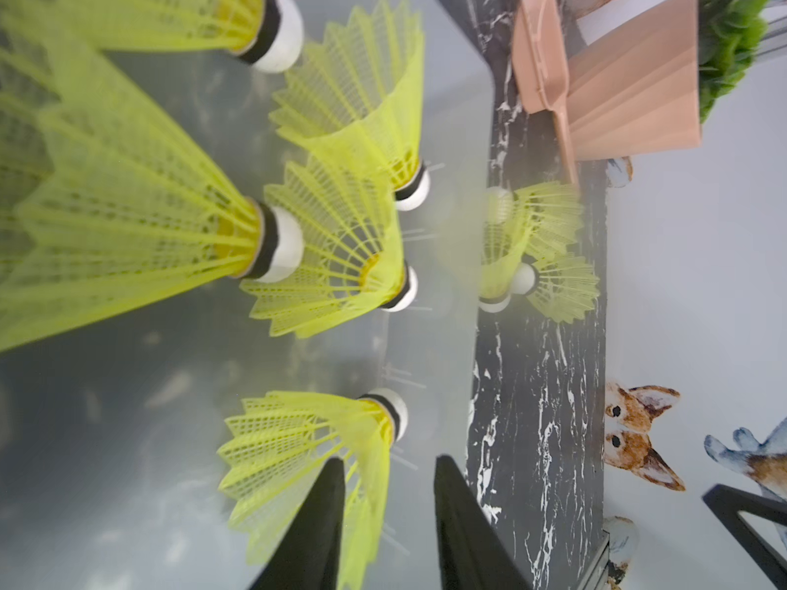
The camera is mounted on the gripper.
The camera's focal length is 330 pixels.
**Question:** Still short of the pinched shuttlecock seen at (292, 430) after the jaws advance 20 mm straight ahead?
**Answer:** yep

**Question:** Say whether the arm needs to shift left or right to align with the pinched shuttlecock seen at (292, 430).
**Answer:** left

